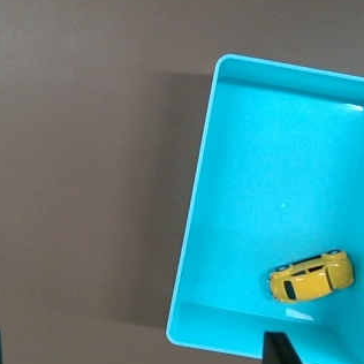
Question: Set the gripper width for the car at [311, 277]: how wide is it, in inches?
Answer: About 1.9 inches

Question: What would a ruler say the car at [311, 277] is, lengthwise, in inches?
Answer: About 4.1 inches

